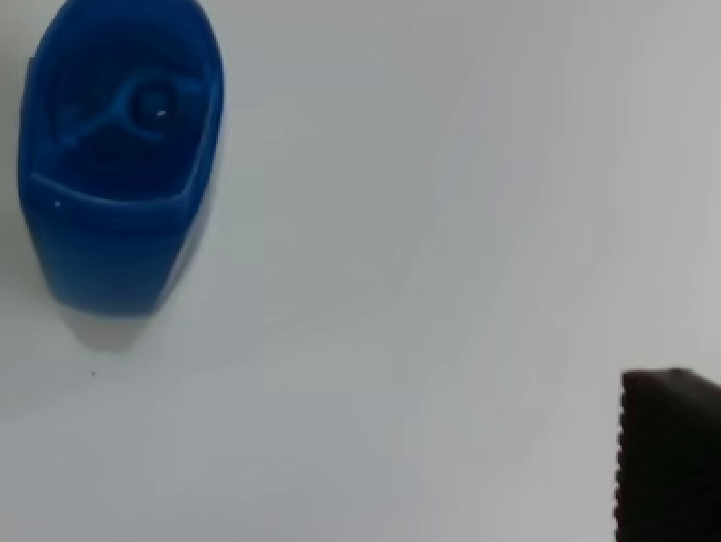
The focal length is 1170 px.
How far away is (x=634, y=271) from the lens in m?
0.333

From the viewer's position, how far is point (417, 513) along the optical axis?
0.307 meters

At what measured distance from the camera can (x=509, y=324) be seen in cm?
32.5

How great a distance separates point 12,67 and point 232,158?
0.065 metres

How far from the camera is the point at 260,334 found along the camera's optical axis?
311 millimetres

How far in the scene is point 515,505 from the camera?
313mm

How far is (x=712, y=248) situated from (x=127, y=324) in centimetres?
16.2

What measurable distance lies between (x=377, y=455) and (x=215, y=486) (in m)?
0.043

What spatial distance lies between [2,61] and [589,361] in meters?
0.179

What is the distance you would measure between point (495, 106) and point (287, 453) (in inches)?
4.52

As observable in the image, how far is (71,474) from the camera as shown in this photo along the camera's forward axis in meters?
0.292

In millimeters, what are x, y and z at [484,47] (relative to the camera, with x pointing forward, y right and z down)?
(340, 35, -64)

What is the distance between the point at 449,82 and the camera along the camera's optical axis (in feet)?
1.104

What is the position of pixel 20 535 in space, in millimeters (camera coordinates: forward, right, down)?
(288, -84, 65)

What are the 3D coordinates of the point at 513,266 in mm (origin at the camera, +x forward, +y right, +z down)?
(329, 42, -1)

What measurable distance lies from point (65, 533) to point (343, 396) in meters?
0.079

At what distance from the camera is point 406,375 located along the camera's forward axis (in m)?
0.316

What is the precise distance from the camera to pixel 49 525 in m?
0.289
